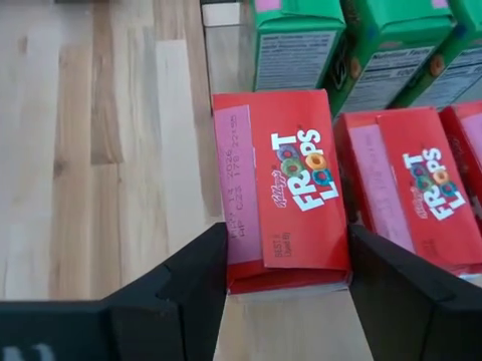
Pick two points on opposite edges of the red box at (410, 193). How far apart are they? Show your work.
True size ≈ 4.2 cm
Edge pixels: (357, 212), (459, 177)
Size in the image = sqrt((459 - 357)^2 + (212 - 177)^2) = 108 px
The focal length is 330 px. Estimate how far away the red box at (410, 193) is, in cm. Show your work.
Depth = focal length * true size / size in the image = 330 * 4.2 / 108 = 12.8 cm
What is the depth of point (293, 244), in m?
0.097
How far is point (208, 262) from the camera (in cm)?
7.7
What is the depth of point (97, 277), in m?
0.359
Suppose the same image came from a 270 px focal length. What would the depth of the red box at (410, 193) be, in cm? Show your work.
Depth = focal length * true size / size in the image = 270 * 4.2 / 108 = 10.5 cm
